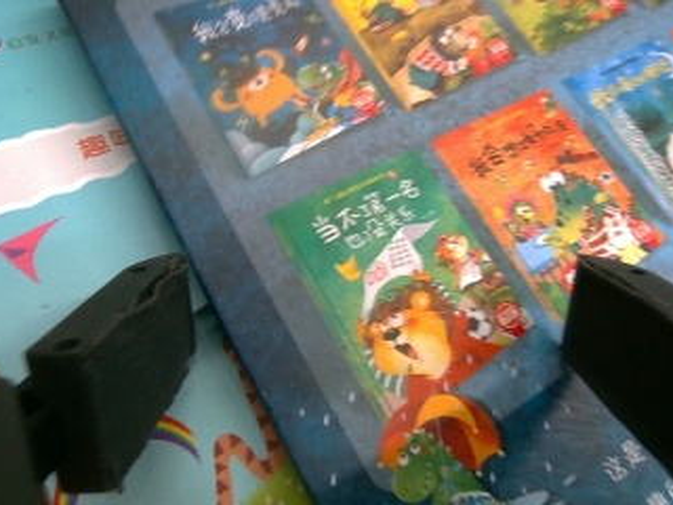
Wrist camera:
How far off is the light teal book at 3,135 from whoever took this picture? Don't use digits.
eleven centimetres
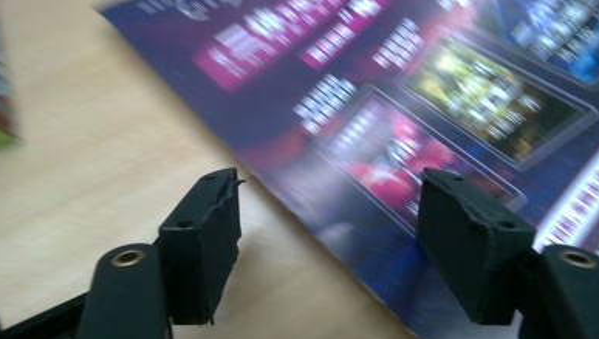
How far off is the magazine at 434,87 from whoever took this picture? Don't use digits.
fifteen centimetres
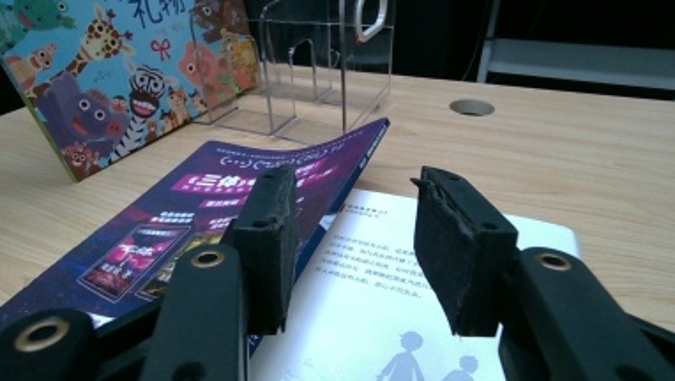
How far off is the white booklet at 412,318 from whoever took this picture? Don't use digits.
seventeen centimetres
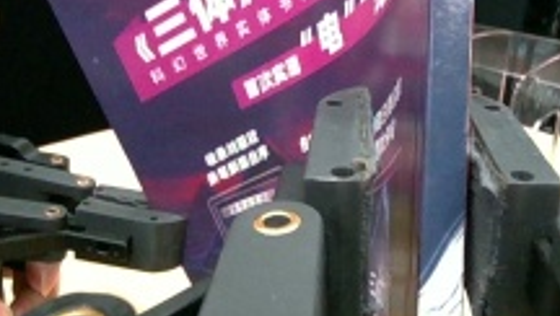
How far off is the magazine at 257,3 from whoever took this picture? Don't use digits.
eighteen centimetres
